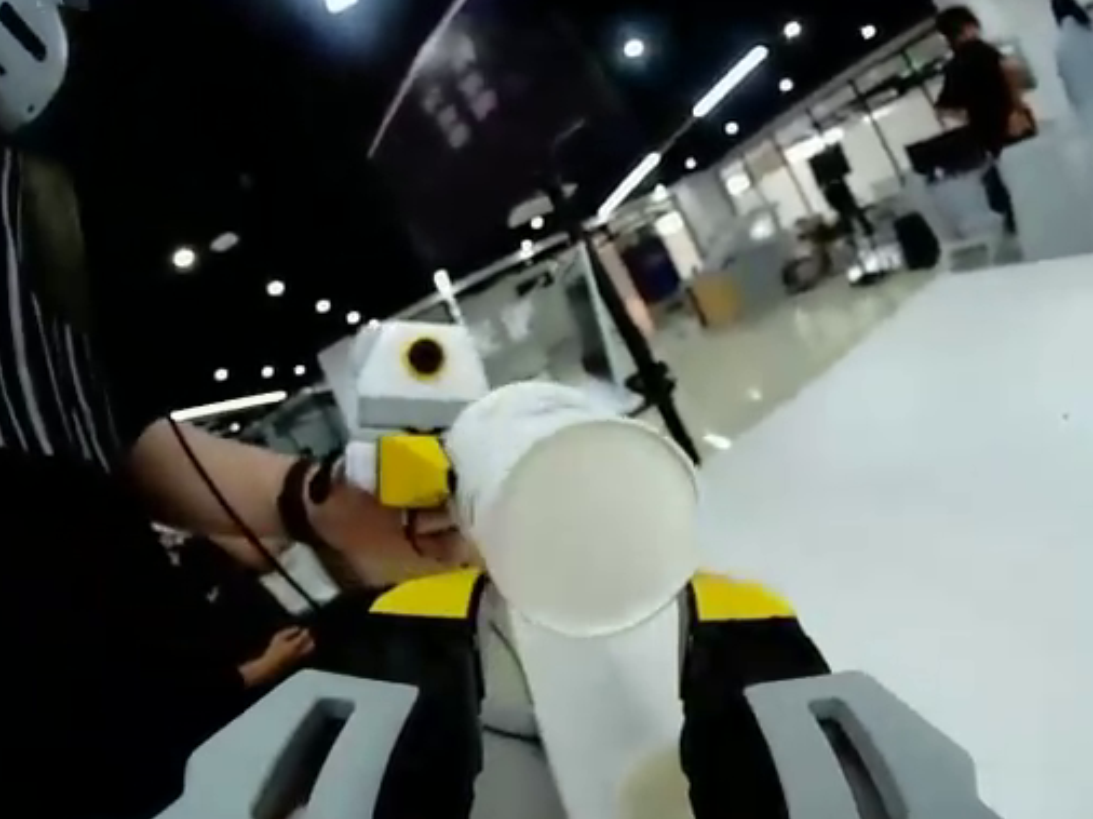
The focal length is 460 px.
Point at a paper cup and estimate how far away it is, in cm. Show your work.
Pixel: (577, 498)
Endpoints: (483, 557), (672, 444)
Size in the image = sqrt((672 - 483)^2 + (557 - 444)^2) = 220 px
Real size: about 5.0 cm
Depth = focal length * real size / size in the image = 460 * 5.0 / 220 = 10.5 cm
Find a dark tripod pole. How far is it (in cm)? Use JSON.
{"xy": [657, 387], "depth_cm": 83.8}
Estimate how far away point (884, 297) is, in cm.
364.0
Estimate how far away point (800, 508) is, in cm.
47.2
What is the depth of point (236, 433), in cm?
548.2
